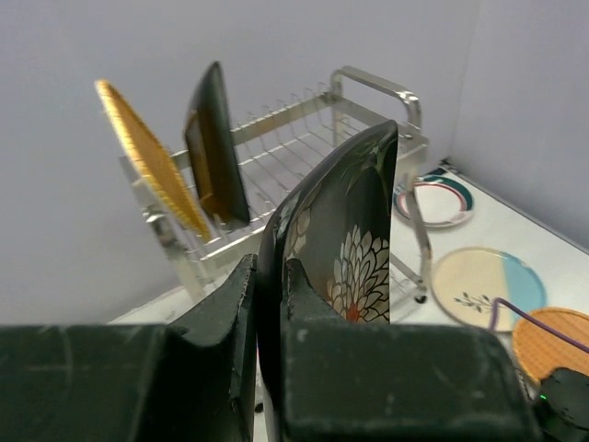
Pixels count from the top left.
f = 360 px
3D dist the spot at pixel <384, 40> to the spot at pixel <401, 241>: 44.4 centimetres
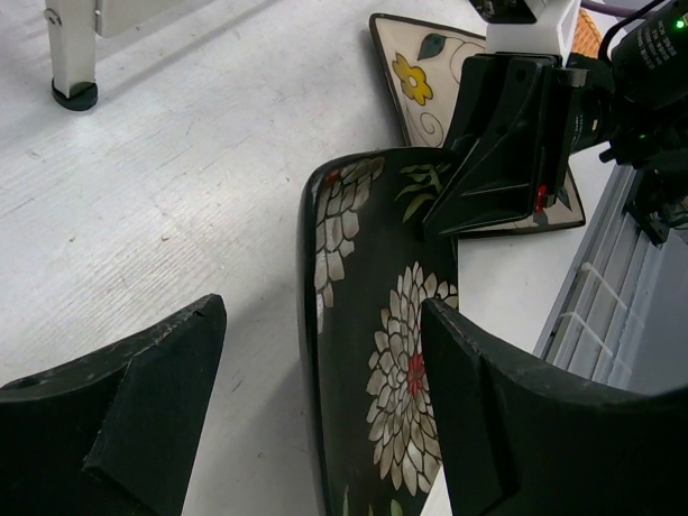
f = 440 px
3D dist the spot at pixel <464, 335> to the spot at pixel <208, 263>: 19.5 centimetres
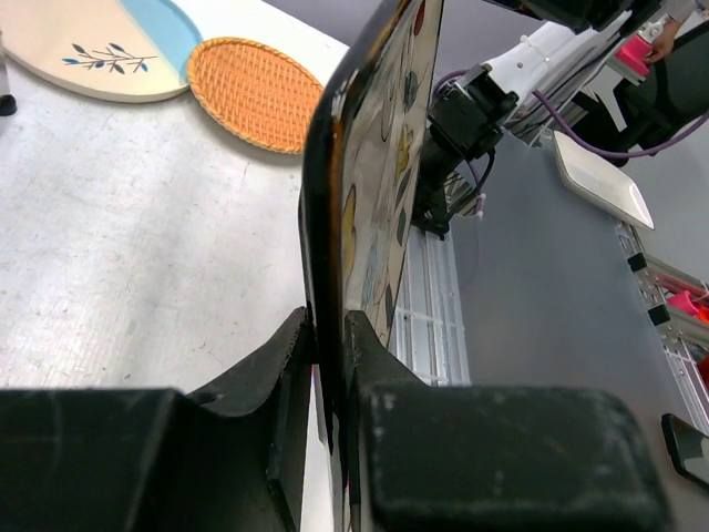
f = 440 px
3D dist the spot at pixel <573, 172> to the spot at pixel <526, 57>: 35.9 centimetres
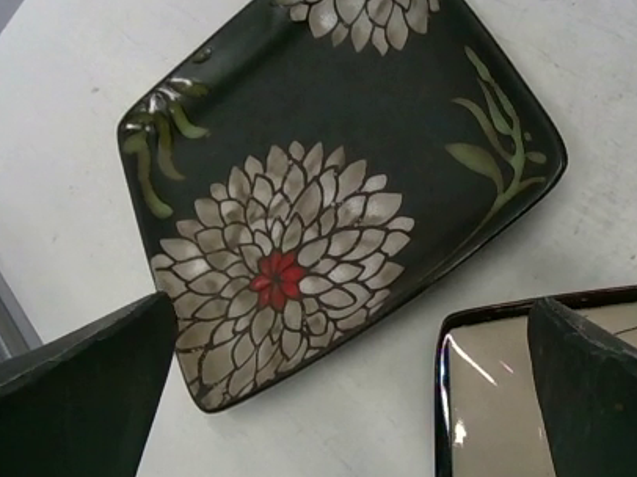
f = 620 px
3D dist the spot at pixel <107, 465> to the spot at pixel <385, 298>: 14.6 centimetres
